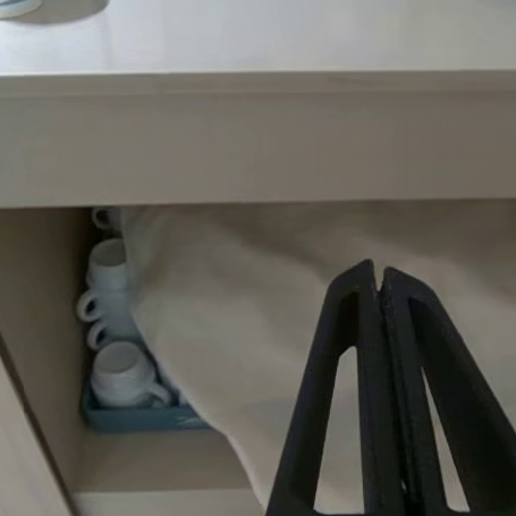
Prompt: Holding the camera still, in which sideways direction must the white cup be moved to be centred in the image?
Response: Right

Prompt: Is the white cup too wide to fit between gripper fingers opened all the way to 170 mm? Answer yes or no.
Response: No

